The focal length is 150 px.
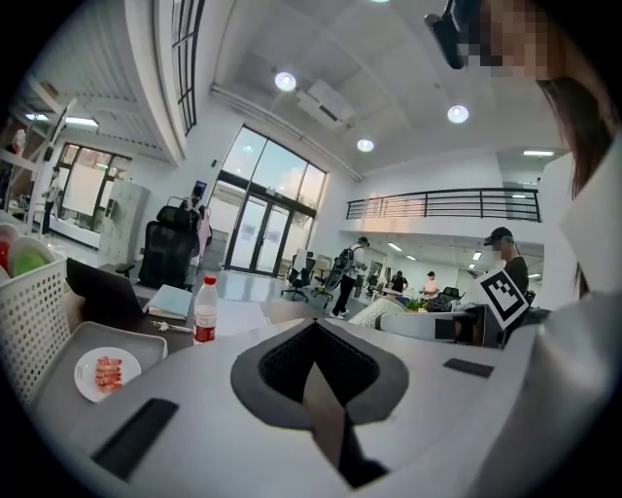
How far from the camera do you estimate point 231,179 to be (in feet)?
11.533

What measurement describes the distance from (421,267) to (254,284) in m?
5.516

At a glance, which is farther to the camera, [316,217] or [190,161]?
[316,217]

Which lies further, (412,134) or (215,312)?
(412,134)

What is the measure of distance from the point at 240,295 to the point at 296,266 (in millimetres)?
1242

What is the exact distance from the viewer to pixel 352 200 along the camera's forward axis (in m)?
5.597

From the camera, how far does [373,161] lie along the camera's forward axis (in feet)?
15.756

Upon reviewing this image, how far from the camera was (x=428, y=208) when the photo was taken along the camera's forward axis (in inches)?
132.64

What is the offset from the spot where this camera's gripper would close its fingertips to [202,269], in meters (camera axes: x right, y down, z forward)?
(-2.688, 0.519, 2.952)

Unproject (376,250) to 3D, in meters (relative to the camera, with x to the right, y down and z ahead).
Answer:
(2.654, 0.168, 5.849)

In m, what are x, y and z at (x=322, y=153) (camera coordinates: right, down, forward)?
(0.316, -3.217, 4.565)

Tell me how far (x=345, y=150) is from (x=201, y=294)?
5.960 metres

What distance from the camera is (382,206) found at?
451.2cm

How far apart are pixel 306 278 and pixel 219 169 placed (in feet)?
11.388

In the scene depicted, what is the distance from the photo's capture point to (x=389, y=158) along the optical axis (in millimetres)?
4317

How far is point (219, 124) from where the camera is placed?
2829mm

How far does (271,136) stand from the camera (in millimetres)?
3835

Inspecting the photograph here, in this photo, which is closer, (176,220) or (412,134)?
(176,220)

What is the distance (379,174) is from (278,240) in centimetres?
433.0

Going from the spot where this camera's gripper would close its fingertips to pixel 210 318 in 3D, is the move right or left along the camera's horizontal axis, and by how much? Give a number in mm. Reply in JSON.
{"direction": "left", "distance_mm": 280}

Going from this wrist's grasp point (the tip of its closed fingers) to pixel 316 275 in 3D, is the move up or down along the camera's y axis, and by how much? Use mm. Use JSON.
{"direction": "down", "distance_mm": 775}

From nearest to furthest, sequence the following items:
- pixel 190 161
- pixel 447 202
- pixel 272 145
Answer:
pixel 190 161, pixel 447 202, pixel 272 145

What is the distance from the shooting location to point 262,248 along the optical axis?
4.338 metres

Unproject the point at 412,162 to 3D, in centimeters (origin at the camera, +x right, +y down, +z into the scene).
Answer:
(324.6, -272.9, 387.6)

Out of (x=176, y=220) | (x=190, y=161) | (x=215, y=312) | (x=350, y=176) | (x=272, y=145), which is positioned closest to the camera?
(x=215, y=312)

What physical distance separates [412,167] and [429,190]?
105.8 centimetres

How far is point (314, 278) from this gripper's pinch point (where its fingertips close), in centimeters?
423.3
